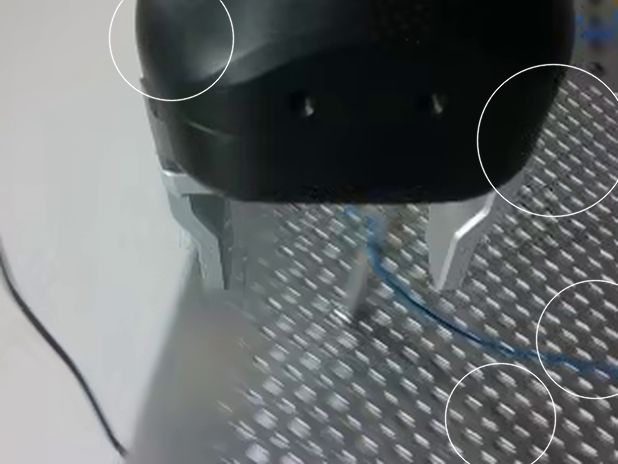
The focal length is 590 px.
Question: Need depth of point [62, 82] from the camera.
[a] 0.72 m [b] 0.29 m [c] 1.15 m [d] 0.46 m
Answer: d

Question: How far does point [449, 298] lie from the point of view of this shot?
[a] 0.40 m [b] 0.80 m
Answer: a

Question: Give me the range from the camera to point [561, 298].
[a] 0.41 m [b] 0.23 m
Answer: a

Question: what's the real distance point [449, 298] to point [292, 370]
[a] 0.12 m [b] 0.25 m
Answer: a

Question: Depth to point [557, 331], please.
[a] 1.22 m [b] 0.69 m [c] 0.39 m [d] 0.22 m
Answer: c

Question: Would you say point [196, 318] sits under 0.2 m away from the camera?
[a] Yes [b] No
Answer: b

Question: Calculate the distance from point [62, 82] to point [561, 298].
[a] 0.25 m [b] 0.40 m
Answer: b

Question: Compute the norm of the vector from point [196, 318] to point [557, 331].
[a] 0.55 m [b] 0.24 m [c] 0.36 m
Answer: b

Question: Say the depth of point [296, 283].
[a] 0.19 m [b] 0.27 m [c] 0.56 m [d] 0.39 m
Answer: d

